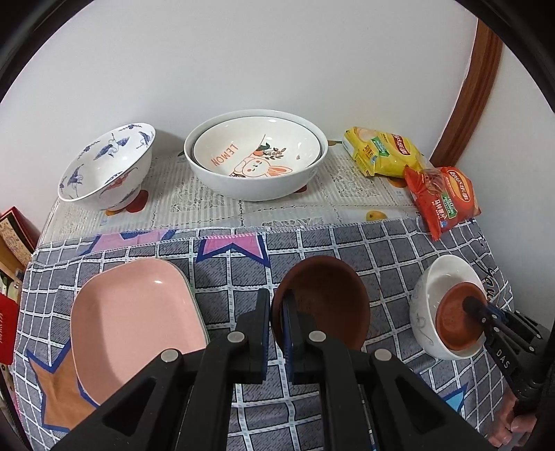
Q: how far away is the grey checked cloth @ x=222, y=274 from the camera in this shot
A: 8.6 in
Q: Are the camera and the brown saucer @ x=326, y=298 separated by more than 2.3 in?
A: yes
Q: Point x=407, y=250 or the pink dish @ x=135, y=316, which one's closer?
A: the pink dish @ x=135, y=316
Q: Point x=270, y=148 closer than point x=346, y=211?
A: no
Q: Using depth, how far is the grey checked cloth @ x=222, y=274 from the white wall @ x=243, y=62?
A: 12.5 in
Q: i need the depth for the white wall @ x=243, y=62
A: 9.7 in
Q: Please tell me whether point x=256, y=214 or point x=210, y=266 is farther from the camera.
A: point x=256, y=214
